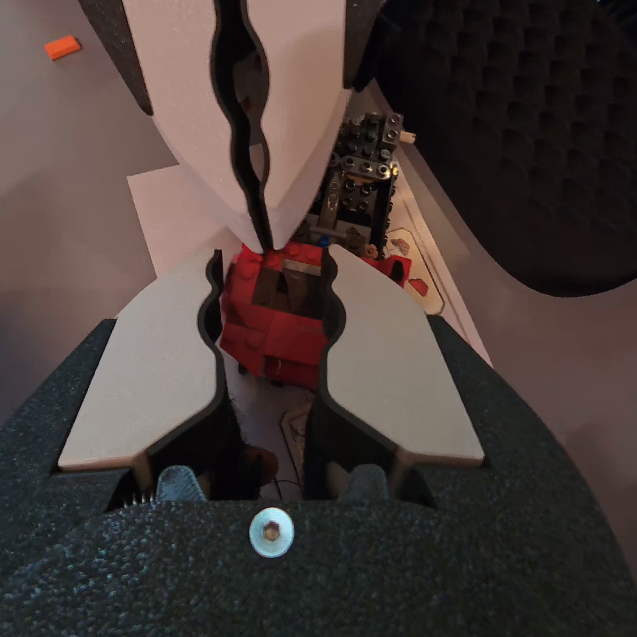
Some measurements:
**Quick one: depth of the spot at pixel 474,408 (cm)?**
7.7 centimetres.

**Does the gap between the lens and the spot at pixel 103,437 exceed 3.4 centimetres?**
Yes.

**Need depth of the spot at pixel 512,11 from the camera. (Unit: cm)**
18.7 centimetres.

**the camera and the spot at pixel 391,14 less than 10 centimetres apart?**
No.

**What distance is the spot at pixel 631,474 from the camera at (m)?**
0.189 metres.

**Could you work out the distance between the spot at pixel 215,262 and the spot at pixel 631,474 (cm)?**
20.0 centimetres.

